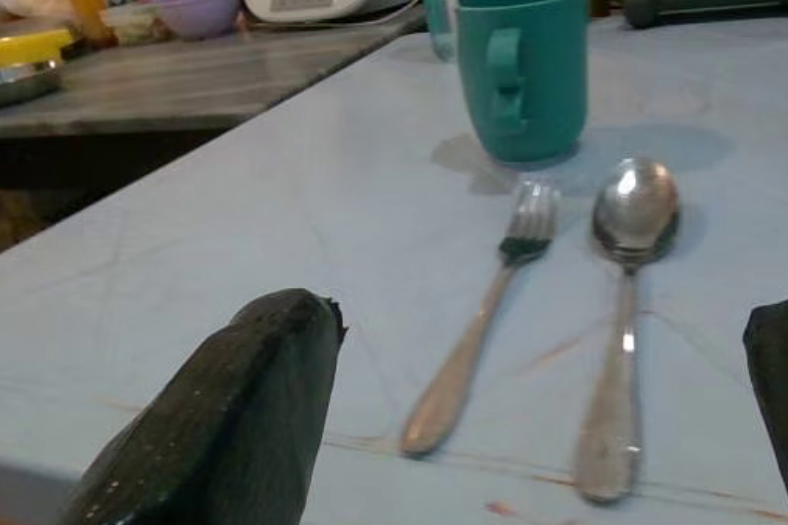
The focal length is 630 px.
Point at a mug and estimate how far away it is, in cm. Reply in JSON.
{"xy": [522, 36], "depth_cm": 32.5}
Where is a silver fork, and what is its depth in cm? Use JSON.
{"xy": [530, 236], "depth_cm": 30.0}
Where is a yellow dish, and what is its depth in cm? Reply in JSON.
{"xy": [38, 45], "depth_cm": 89.8}
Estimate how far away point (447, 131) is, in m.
0.463
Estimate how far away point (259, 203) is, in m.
0.392
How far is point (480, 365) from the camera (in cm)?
22.9
